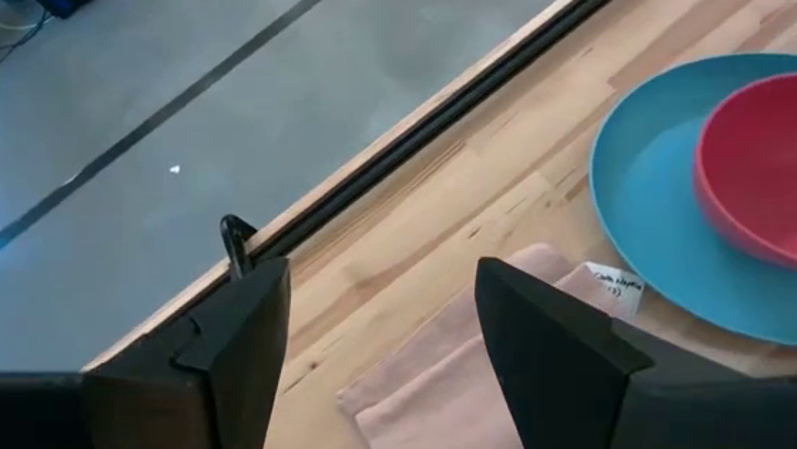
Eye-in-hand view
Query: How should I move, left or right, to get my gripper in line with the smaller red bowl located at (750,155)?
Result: Right.
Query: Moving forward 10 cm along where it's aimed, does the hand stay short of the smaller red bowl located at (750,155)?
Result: Yes.
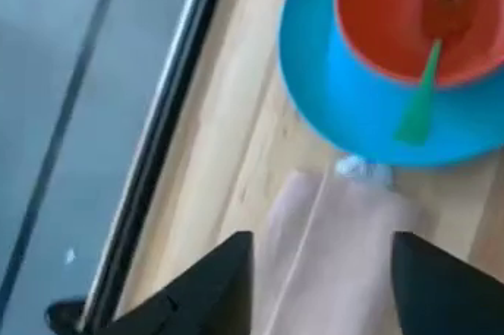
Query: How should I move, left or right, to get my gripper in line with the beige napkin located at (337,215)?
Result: Right.
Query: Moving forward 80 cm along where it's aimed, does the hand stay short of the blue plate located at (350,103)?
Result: No.
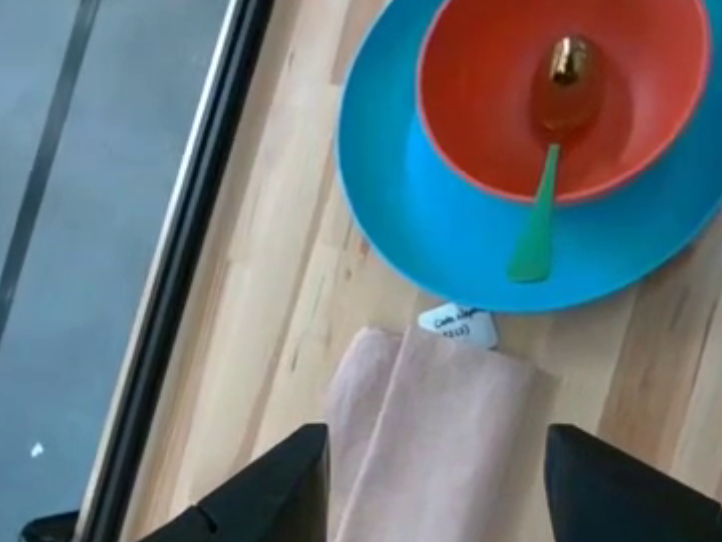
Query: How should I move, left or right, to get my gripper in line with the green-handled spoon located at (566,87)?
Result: Right.
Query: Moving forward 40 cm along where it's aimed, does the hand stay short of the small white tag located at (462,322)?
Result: No.
